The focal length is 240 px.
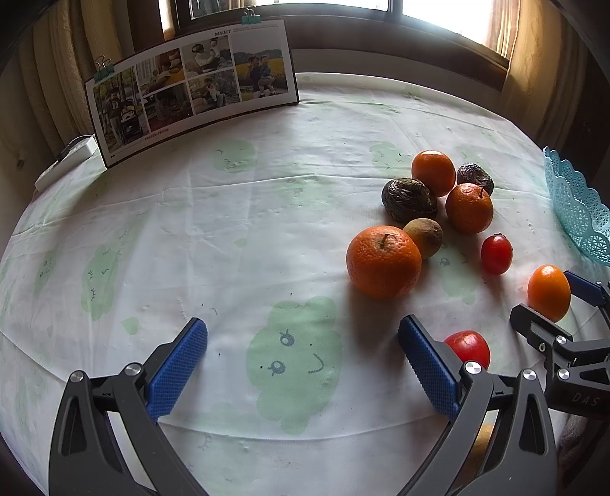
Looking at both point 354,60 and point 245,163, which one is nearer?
point 245,163

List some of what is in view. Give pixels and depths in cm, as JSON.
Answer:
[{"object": "small red tomato", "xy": [470, 347], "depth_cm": 8.4}]

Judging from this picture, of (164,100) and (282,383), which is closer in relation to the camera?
(282,383)

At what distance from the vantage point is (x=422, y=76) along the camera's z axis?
20.61 inches

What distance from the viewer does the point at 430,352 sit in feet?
0.251

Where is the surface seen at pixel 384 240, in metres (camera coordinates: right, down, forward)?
(0.039, -0.006, 0.106)

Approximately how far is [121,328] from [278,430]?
11.0 centimetres

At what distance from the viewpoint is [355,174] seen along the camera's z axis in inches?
7.27

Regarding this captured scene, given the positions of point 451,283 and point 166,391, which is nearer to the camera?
point 166,391

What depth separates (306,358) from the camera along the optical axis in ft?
0.341

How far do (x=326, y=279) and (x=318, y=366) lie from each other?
48 mm

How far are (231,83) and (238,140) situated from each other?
10.8 cm

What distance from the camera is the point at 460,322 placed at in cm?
10.9

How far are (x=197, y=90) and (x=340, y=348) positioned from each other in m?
0.324

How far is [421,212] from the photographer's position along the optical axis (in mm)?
138

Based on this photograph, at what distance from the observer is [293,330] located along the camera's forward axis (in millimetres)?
112

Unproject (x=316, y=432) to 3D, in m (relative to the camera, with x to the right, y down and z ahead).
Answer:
(0.006, 0.081, 0.083)

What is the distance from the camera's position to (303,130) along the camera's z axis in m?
0.233
